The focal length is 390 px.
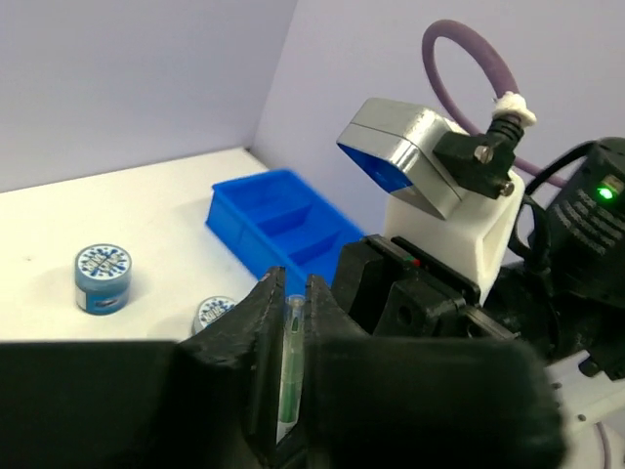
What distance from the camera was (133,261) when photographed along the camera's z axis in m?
0.575

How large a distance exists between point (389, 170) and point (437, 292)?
46 mm

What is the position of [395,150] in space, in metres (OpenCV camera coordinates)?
(0.027, -0.029, 0.126)

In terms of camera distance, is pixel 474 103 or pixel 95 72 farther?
pixel 474 103

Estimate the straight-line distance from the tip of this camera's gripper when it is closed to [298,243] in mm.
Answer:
592

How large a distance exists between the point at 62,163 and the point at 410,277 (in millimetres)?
673

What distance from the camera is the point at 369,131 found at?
0.459 feet

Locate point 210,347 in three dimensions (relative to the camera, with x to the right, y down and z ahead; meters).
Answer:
(-0.020, 0.021, 0.075)

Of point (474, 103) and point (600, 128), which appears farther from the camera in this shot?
point (474, 103)

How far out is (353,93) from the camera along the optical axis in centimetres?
77.0

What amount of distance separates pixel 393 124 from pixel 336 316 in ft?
0.238

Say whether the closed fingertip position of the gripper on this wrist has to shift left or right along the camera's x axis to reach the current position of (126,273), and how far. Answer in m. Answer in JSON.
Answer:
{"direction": "left", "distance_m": 0.227}

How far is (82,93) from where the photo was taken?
1.895 ft

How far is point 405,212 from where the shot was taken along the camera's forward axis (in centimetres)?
16.4

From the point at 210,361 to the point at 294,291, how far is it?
1.715 feet

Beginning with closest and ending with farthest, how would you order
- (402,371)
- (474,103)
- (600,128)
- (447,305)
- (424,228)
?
(402,371), (447,305), (424,228), (600,128), (474,103)

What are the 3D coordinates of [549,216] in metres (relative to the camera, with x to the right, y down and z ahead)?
(0.111, -0.010, 0.178)

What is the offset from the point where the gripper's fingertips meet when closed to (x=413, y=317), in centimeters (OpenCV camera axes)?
(4.1, 1.0, -1.8)

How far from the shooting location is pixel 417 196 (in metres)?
0.147

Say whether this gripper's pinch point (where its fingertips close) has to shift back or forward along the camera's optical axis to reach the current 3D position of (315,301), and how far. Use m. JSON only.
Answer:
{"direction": "back", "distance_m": 0.041}

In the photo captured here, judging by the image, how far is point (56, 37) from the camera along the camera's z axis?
50.4cm

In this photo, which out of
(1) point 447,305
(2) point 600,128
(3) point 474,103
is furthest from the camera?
(3) point 474,103

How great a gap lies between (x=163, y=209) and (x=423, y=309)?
2.084ft

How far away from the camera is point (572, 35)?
539mm

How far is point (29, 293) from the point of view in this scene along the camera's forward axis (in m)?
0.479

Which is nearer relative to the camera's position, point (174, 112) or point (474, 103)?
point (474, 103)

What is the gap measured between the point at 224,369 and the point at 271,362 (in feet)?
0.189
